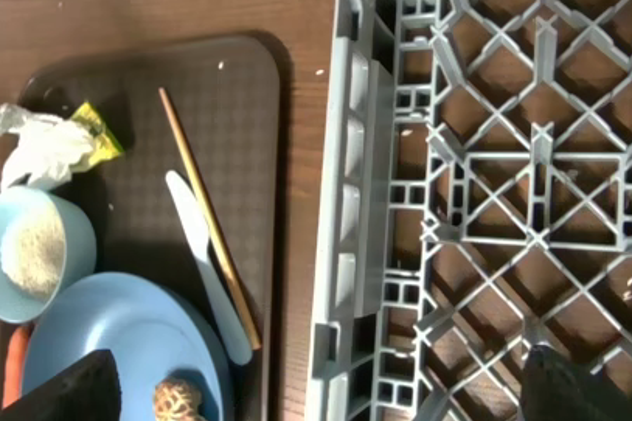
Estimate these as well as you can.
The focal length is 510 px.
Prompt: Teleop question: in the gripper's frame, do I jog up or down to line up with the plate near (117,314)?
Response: In the gripper's frame, pointing straight at the plate near (117,314) requires the gripper to move down.

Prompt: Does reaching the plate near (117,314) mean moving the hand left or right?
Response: Compared with the jaws, the plate near (117,314) is off to the left.

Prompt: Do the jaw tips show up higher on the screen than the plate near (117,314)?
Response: No.

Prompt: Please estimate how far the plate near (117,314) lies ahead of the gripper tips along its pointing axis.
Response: Projected onto the approach axis, the distance from the fingertips to the plate near (117,314) comes to 10.9 in.

